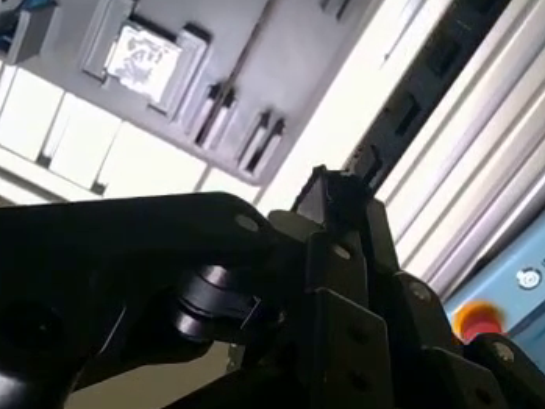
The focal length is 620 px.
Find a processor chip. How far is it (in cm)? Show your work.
Position in the image: (144, 58)
Edges: (112, 47), (171, 76)
Apparent size = √((171 − 112)² + (76 − 47)²) = 66 px
True size ≈ 3.7 cm
Depth = focal length × true size ÷ apparent size = 620 × 3.7 ÷ 66 = 34.8 cm
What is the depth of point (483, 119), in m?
0.41
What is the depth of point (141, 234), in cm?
9.3
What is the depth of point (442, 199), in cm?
43.3
